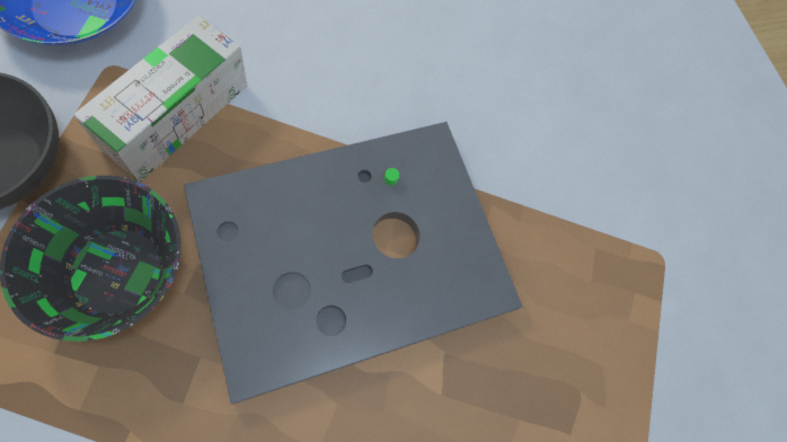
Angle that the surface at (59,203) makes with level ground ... 68 deg
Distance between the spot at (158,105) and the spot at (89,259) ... 12 cm
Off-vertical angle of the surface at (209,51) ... 90 deg
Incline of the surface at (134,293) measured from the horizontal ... 0 deg
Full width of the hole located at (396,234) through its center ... 4 cm
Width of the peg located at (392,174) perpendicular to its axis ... 1 cm
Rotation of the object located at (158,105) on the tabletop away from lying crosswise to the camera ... 52 deg
